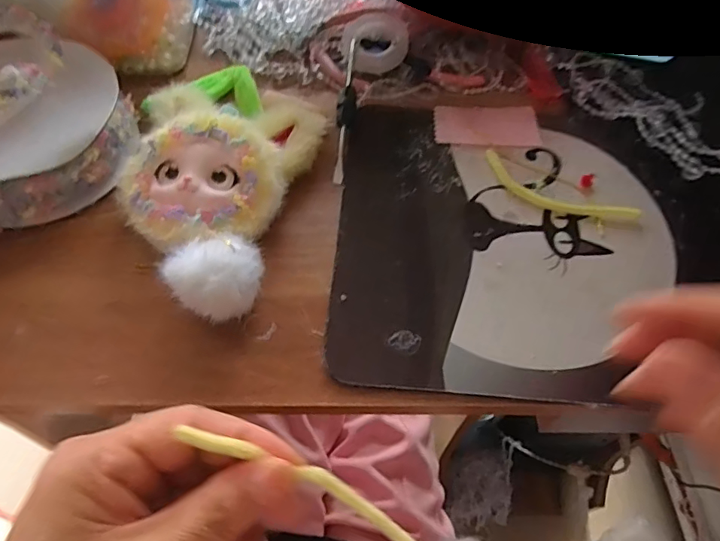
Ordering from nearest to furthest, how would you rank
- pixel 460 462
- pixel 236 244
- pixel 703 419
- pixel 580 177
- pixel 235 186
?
pixel 703 419
pixel 236 244
pixel 235 186
pixel 580 177
pixel 460 462

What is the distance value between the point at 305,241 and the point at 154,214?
86 millimetres

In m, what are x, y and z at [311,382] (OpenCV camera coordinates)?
(-0.025, 0.057, 0.258)

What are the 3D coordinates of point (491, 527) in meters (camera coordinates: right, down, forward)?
(0.211, 0.414, 0.823)

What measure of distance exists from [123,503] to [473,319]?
0.187 metres

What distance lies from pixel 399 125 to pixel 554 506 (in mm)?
705

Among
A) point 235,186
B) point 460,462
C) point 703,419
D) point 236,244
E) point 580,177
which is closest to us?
point 703,419

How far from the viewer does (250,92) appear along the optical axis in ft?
1.152

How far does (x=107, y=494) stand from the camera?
0.162 m

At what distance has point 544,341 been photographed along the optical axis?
0.273 metres

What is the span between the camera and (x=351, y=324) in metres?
0.273

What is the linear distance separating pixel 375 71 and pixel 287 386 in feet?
0.821

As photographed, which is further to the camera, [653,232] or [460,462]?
[460,462]

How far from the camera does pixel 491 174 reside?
0.338m

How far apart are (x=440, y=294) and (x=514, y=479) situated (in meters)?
0.670

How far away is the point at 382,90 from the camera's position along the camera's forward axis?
379mm

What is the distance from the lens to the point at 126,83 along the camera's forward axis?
0.391 meters

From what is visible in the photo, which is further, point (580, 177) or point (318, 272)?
point (580, 177)

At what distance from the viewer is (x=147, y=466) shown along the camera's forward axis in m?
0.172

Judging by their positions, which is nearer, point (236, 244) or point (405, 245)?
point (236, 244)

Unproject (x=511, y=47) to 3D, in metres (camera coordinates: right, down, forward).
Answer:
(0.120, -0.178, 0.410)

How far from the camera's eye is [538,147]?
0.350 meters

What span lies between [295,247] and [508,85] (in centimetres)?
21.6
